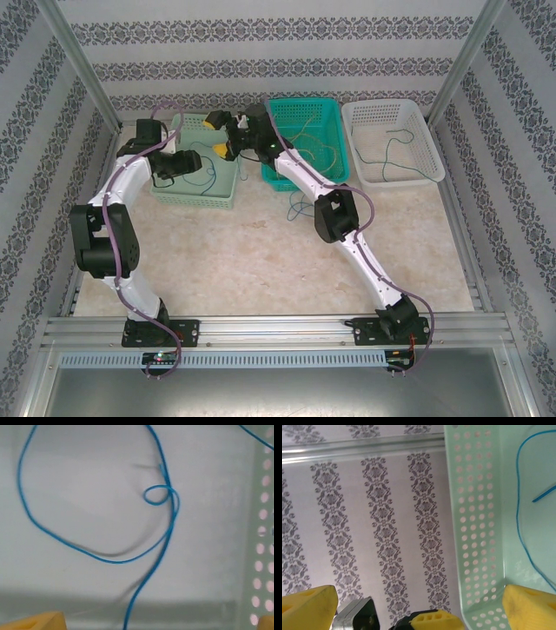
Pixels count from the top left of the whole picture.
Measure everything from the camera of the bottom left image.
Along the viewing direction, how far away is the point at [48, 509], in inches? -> around 8.1 inches
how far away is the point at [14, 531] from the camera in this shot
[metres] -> around 0.199 metres
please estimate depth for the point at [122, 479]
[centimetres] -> around 22.2 centimetres
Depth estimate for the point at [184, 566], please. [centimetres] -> around 23.3 centimetres
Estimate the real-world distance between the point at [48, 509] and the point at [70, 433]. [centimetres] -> around 5.9 centimetres
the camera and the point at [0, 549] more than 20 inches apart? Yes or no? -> no
